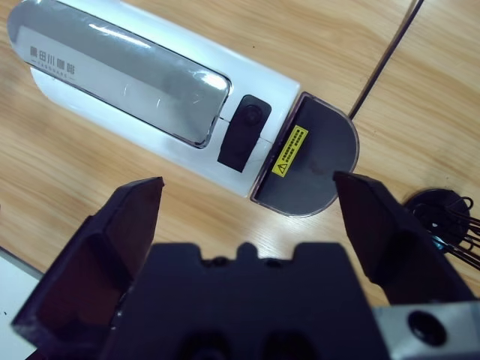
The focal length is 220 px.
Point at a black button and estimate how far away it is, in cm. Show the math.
Location: (247, 124)
Endpoints: (226, 165), (259, 100)
Span in the image = √((259 − 226)² + (165 − 100)²) = 73 px
Physical span ≈ 4.7 cm
Depth = focal length × physical span ÷ span in the image = 220 × 4.7 ÷ 73 = 14.2 cm
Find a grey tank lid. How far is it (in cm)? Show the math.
Location: (307, 157)
Endpoints: (285, 215), (339, 111)
Span in the image = √((339 − 285)² + (215 − 111)²) = 117 px
Physical span ≈ 10.0 cm
Depth = focal length × physical span ÷ span in the image = 220 × 10.0 ÷ 117 = 18.8 cm
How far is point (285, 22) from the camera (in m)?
0.329
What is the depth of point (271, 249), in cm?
39.2
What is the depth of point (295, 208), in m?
0.205
